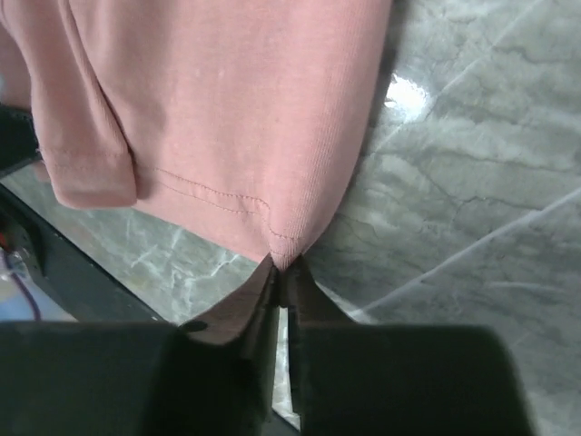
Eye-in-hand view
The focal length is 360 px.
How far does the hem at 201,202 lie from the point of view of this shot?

approx. 15.6 cm

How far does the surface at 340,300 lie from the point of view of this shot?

approx. 14.8 cm

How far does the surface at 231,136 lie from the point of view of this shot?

approx. 13.4 cm

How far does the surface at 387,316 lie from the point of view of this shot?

approx. 13.8 cm

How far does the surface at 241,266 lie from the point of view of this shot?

approx. 17.6 cm

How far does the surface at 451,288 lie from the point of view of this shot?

approx. 11.7 cm

